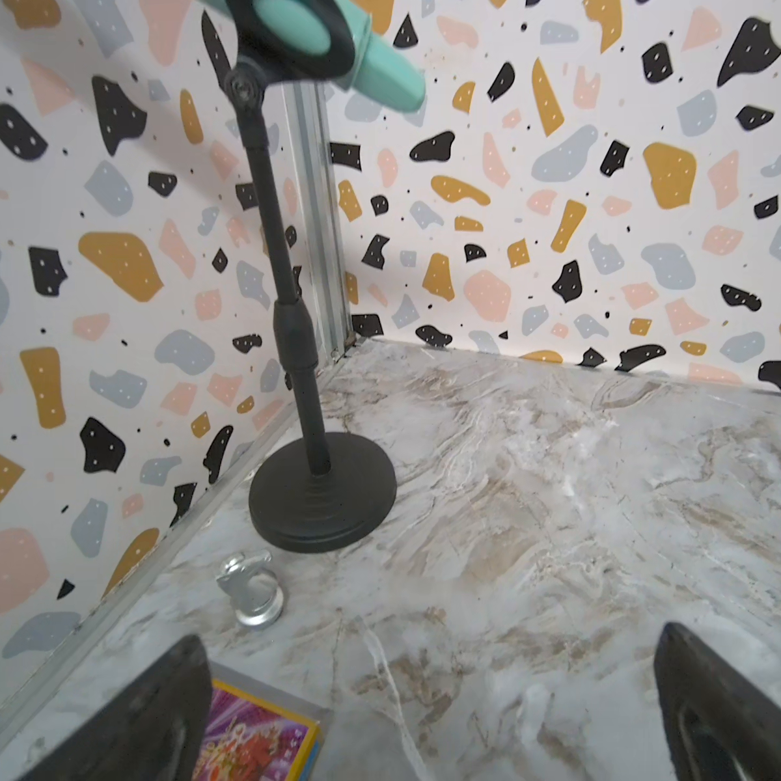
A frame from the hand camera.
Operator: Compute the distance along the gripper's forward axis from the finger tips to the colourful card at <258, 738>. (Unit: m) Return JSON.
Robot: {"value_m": 0.060}
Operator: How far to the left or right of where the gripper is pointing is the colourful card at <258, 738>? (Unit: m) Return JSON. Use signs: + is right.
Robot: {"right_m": -0.080}
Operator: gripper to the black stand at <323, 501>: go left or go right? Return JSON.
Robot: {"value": "left"}
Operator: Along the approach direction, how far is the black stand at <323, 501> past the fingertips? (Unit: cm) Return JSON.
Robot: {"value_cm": 19.9}
